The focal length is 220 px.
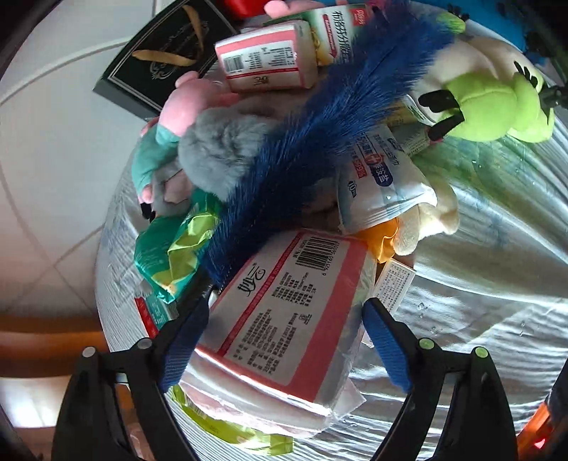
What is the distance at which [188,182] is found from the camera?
0.748 feet

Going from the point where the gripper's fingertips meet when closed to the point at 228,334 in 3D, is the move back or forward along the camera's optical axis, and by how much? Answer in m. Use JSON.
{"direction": "back", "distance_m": 0.030}

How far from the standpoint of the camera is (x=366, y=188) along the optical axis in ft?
0.436

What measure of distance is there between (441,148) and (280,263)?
19.0cm

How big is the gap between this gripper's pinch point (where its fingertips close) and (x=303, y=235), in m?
0.045

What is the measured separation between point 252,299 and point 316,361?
0.163 feet

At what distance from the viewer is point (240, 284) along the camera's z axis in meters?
0.127

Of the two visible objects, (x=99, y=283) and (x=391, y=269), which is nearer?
(x=391, y=269)

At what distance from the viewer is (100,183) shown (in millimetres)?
360

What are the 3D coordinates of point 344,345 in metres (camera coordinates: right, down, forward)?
(0.029, 0.050, 0.094)

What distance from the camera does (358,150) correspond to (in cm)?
14.8

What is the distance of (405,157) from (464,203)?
0.080 meters

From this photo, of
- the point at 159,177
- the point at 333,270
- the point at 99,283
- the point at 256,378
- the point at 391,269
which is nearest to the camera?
the point at 256,378

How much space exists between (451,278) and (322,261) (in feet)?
0.399

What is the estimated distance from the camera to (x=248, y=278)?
0.130m

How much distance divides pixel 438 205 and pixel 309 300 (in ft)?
0.364

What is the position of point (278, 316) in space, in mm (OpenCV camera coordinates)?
(-3, 38, 107)

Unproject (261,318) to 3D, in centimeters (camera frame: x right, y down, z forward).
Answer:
(-1.1, 4.0, 10.7)

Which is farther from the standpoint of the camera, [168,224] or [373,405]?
[168,224]

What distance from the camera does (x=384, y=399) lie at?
14.7 centimetres

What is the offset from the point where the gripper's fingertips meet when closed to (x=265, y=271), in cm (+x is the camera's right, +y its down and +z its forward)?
(-1.1, -1.6, 0.1)

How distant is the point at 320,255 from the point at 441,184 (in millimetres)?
107

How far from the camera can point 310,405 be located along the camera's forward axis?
2.93 inches

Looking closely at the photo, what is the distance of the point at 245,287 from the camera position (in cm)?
12.5

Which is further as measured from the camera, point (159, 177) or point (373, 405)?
point (159, 177)

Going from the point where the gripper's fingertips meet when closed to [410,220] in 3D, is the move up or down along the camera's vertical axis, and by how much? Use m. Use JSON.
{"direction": "up", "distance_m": 0.049}

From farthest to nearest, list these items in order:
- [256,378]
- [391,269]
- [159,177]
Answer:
1. [159,177]
2. [391,269]
3. [256,378]
